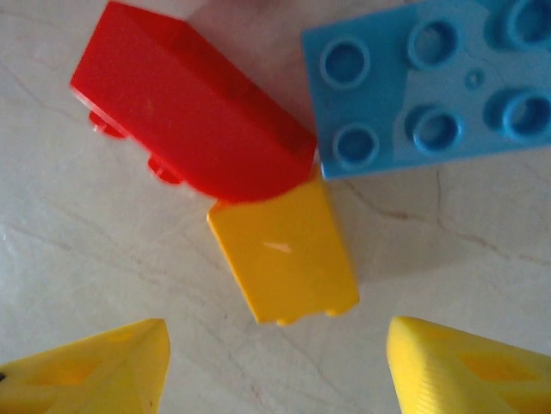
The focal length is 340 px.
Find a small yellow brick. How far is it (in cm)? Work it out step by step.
Position in the image: (284, 254)
Opposite edges: (233, 274), (340, 235)
Size in the image = sqrt((340 - 233)^2 + (274 - 235)^2) = 114 px
Physical size: about 3.2 cm
Depth = focal length * physical size / size in the image = 340 * 3.2 / 114 = 9.5 cm
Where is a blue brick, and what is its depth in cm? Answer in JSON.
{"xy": [430, 82], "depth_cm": 6.5}
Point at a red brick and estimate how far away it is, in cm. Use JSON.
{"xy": [189, 142], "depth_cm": 6.6}
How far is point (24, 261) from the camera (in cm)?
12.8
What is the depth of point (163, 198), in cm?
10.8
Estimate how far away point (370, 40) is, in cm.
6.4
